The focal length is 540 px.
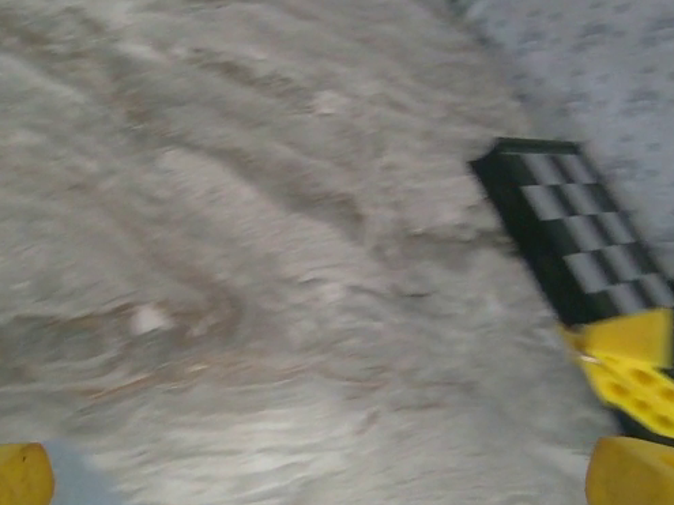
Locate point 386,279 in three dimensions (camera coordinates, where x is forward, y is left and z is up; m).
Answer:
(0.414, -0.037, -0.021)

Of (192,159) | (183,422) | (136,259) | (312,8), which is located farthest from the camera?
(312,8)

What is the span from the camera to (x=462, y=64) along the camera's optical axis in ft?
2.33

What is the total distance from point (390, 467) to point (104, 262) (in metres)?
0.21

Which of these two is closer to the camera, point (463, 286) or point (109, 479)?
point (109, 479)

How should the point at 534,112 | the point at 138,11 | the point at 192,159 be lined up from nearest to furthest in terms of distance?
the point at 192,159 < the point at 138,11 < the point at 534,112

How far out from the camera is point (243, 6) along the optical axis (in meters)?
0.50

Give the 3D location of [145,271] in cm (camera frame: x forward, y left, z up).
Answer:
(30.3, 11.1, -1.1)

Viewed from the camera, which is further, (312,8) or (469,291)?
(312,8)

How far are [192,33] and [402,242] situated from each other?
0.24m

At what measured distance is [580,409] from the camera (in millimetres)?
465

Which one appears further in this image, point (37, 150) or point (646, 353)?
point (37, 150)

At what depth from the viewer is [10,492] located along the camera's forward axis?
0.08m

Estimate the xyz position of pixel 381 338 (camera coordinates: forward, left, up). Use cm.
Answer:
(37.9, -3.1, -6.1)

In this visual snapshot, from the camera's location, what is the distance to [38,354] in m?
0.25

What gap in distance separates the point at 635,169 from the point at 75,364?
71.8 cm

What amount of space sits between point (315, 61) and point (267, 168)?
6.57 inches

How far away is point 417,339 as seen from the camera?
398mm

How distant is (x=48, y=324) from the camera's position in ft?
0.84

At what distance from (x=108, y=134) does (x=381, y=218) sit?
0.22 m

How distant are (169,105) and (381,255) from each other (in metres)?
0.20

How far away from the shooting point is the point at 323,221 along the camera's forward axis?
409 millimetres

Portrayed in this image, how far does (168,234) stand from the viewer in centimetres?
32.5
